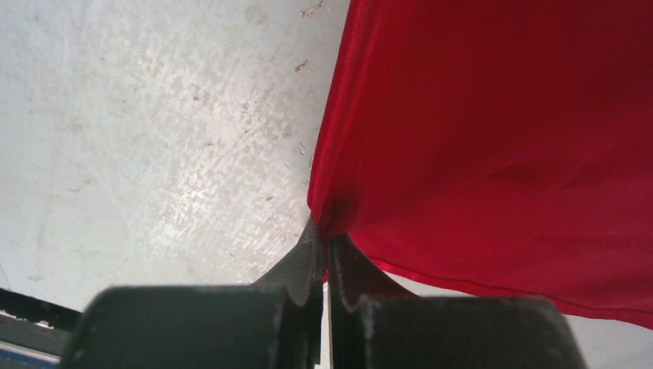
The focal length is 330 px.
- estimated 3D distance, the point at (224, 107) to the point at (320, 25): 2 inches
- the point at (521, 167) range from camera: 5 inches
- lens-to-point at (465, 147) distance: 5 inches
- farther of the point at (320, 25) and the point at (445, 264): the point at (445, 264)
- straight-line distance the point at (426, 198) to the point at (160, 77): 5 inches
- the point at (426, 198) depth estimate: 6 inches
